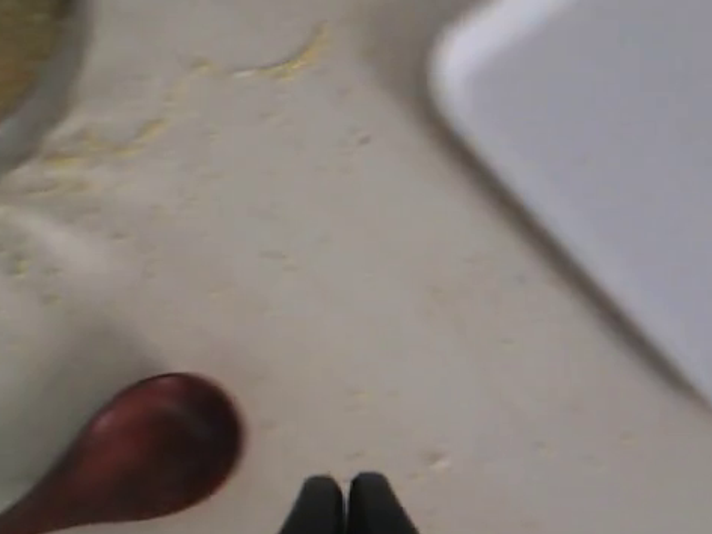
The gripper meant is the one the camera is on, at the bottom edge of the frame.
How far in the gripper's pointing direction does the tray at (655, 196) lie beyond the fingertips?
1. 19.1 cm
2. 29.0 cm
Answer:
1
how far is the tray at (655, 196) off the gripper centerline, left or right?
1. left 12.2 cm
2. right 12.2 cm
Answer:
2
